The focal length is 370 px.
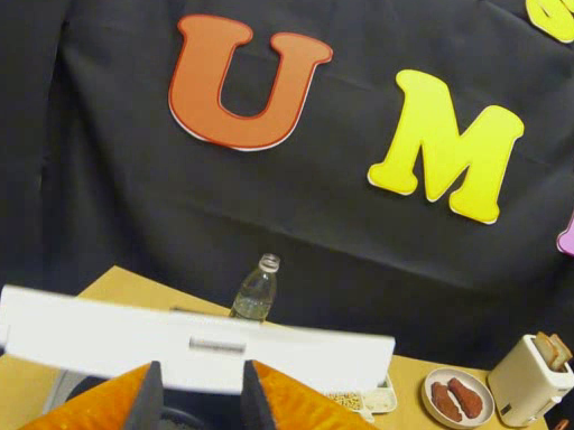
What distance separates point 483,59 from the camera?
24.18 inches

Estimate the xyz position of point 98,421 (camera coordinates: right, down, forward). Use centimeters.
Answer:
(-5.6, 7.6, 8.4)

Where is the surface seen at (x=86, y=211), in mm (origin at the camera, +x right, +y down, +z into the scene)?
(-431, -9, 688)

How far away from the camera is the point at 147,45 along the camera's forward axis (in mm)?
602

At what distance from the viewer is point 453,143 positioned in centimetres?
66.7

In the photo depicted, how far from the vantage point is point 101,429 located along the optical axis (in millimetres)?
80

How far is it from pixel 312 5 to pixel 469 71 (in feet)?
1.169

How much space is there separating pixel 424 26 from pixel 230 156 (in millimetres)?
516

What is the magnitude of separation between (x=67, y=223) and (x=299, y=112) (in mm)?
575

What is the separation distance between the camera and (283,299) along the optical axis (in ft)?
2.438

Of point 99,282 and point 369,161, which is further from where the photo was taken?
point 369,161

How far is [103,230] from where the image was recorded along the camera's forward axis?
0.699 meters

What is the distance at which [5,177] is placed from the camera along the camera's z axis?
530 millimetres

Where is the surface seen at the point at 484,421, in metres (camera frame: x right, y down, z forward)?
(0.409, 0.441, 0.501)

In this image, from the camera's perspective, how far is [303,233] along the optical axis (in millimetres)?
704

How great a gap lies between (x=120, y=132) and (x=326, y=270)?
0.526 m

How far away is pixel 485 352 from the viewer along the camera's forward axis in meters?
0.754

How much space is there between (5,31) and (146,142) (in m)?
0.385

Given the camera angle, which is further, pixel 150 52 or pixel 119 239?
pixel 119 239

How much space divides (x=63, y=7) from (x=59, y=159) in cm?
38.2
